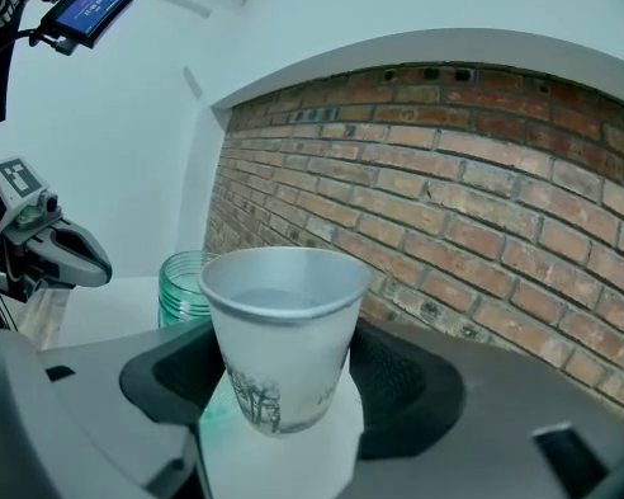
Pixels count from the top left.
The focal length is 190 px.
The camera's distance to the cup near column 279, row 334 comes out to 5.6 centimetres.
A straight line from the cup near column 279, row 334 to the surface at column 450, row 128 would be 49.2 centimetres long.
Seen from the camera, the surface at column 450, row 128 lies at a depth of 32.1 centimetres.
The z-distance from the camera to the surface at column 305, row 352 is 6.2 centimetres.
